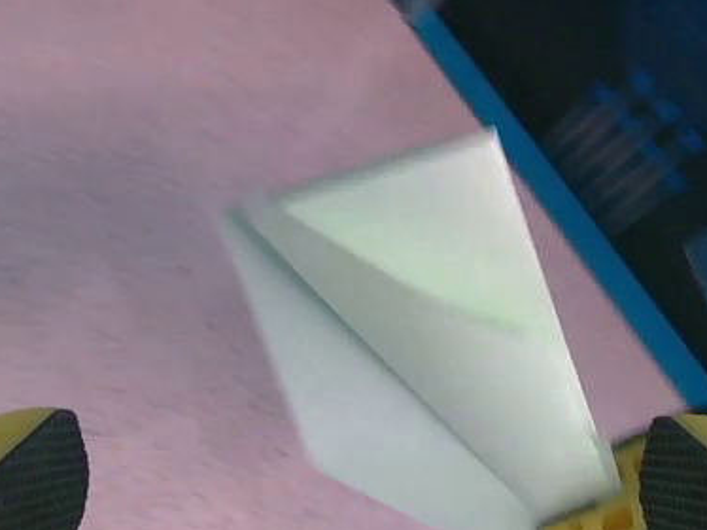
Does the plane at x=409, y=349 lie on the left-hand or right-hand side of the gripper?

Right.

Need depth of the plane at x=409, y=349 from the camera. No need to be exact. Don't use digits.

Two hundred twenty-two millimetres.

